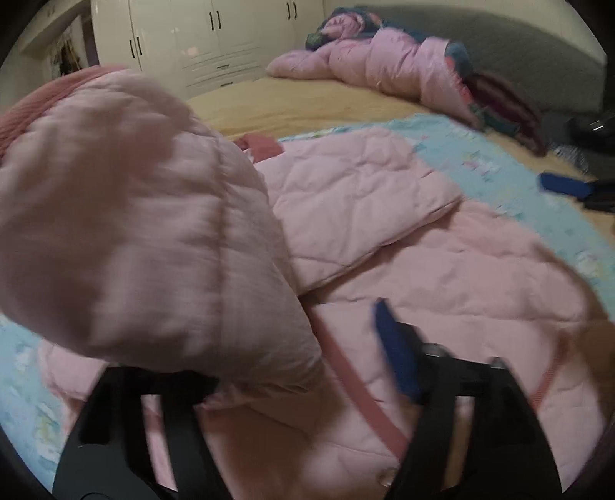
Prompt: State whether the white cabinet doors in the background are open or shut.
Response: Shut

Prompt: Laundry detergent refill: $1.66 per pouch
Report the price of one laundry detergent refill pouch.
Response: $1.66

Prompt: From the camera, how far is the surface at (369, 295) (m)? Round it. Answer in JSON.
Response: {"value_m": 0.17}

Prompt: Checking: how far is the surface at (473, 339) from my camera right now (m)? Round it. Answer in JSON.
Response: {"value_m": 0.13}

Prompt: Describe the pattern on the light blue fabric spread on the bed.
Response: It has a scattered, floral-looking print on a light blue background.

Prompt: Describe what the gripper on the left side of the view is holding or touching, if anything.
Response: It appears to be holding part of the pink quilted garment.

Prompt: Find the distance between the sleeve near (135, 215) and the camera. Measure in m. Round it. Answer in JSON.
Response: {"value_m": 0.07}

